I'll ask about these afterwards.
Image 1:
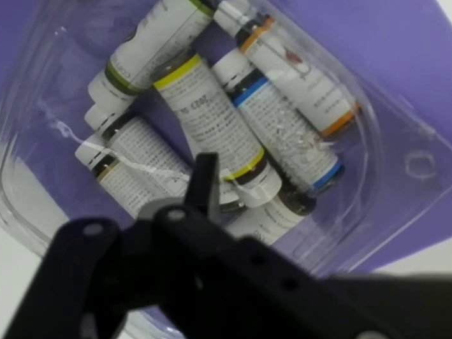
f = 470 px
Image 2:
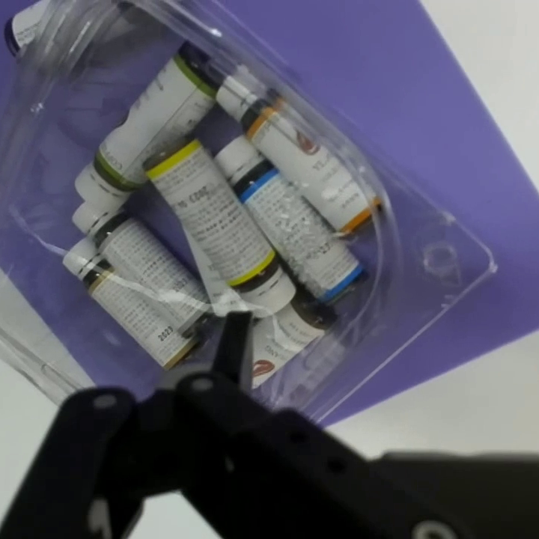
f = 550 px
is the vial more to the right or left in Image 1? Right
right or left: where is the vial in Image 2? Left
